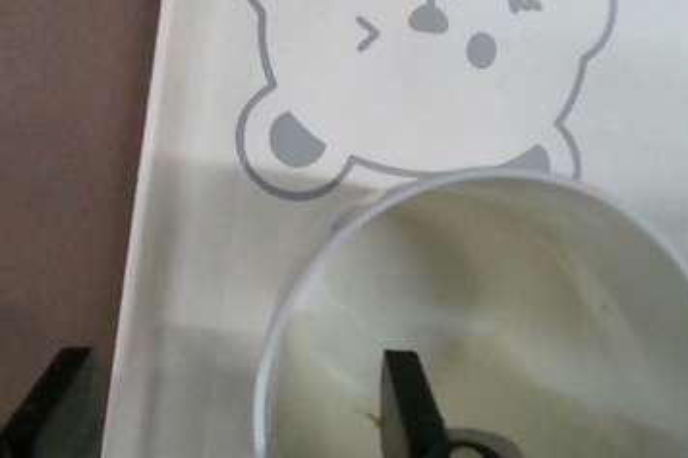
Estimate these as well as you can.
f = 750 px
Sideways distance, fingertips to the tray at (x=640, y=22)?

In the left-right direction, the tray is displaced from the claw by 109 millimetres to the right.

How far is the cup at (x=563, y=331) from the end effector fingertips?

The separation between the fingertips and the cup measures 76 millimetres.

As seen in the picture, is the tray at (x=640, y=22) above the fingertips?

Yes.

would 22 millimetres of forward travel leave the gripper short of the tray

Yes.

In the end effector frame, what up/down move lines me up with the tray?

Measured in the wrist cam image, the tray's vertical distance from the end effector's aim line is 88 millimetres up.

